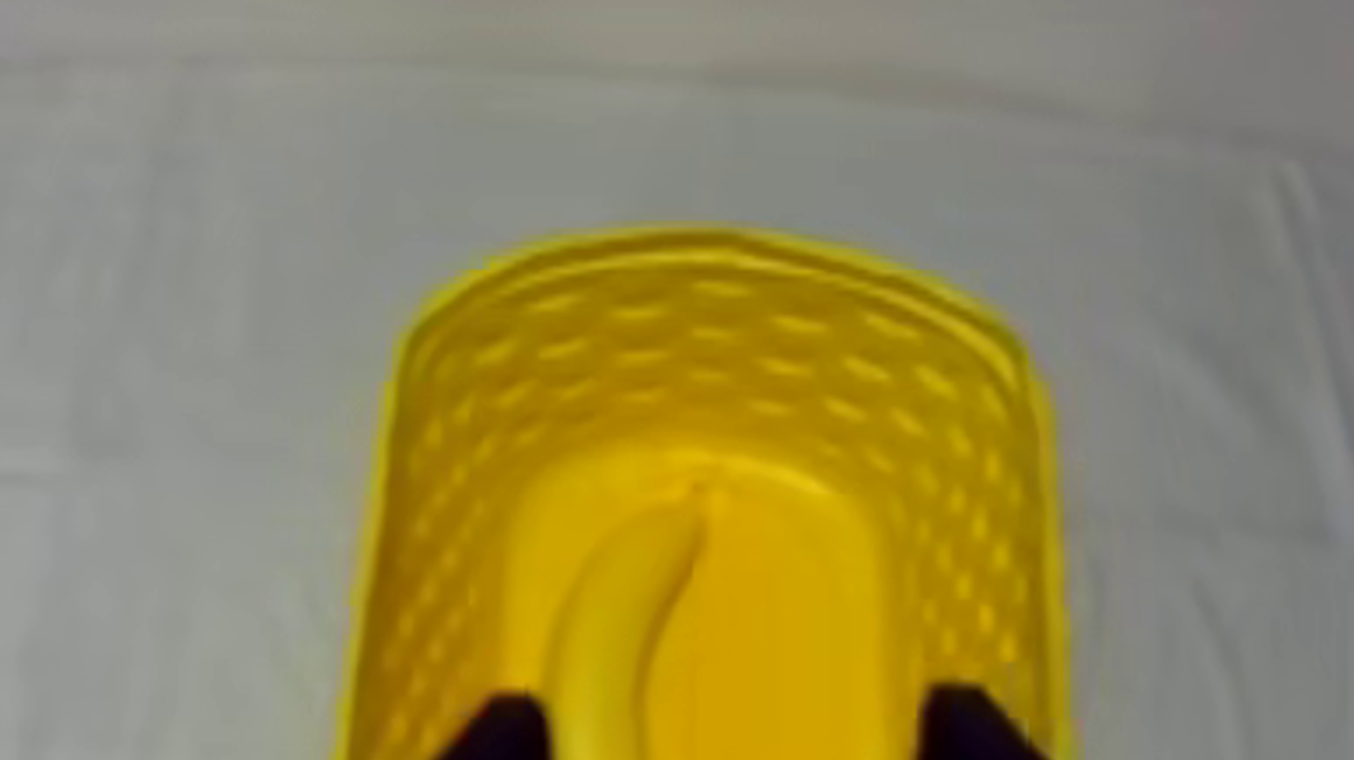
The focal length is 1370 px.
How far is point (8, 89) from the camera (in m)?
0.486
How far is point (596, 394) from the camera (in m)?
0.421
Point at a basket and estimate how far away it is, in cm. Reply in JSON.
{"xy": [718, 492], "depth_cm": 44.7}
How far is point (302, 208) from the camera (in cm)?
47.9
